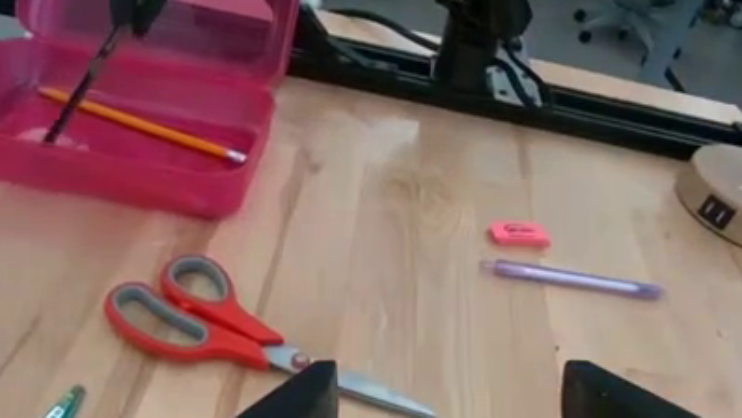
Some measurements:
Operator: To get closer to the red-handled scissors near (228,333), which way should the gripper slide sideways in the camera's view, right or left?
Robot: left
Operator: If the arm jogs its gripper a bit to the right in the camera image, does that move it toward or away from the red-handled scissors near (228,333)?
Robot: away from
